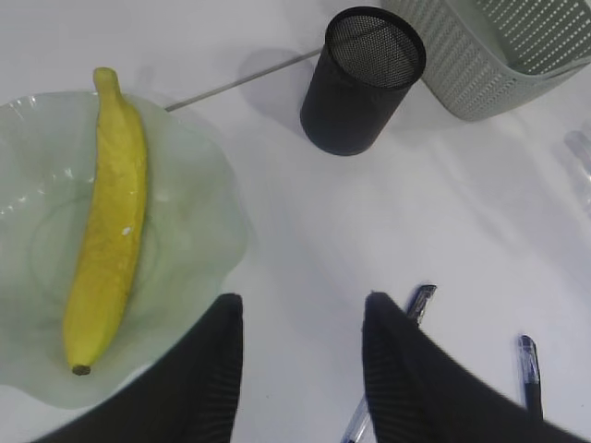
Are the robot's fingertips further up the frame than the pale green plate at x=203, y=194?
No.
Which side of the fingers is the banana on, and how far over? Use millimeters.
135 mm left, more or less.
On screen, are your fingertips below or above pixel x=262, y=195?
In the photo, the fingertips are below pixel x=262, y=195.
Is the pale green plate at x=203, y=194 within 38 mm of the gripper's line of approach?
no
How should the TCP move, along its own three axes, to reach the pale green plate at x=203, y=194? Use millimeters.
Move 76 mm left, 47 mm down and 235 mm forward.
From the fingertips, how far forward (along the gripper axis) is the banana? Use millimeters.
190 mm.
